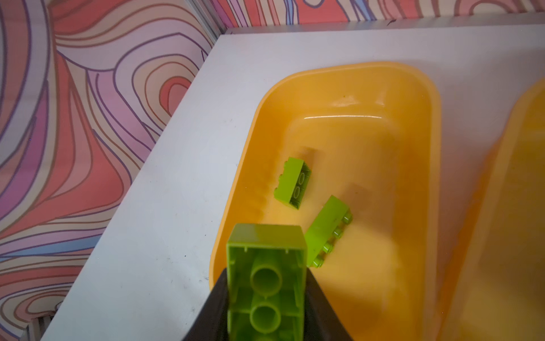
> Which object lies further away from the lens, point (309, 38) or point (179, 91)? Answer in JSON.
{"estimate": "point (179, 91)"}
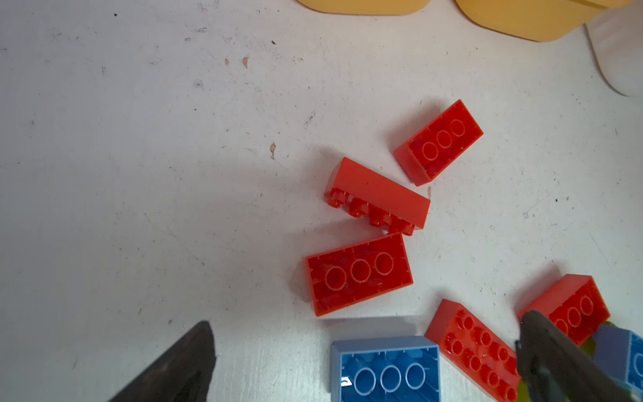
> Which object lies further away from the lens, point (86, 325) or point (169, 397)? Answer in JSON.
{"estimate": "point (86, 325)"}
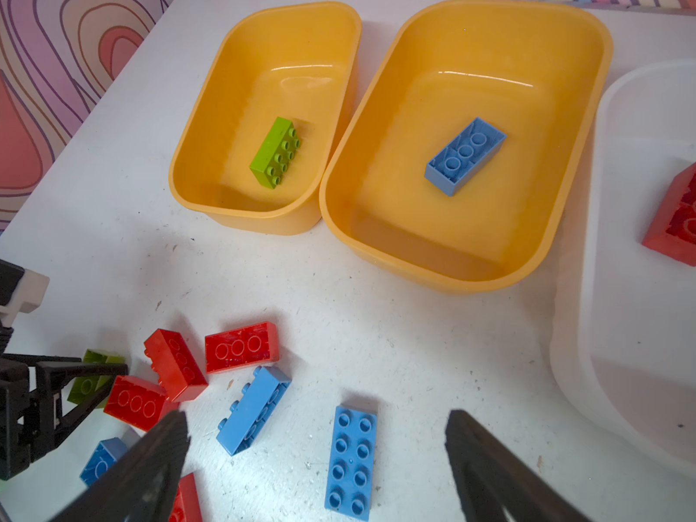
> Which object lies further away from the lens, point (57, 346) or point (44, 368)? Answer in JSON.
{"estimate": "point (57, 346)"}
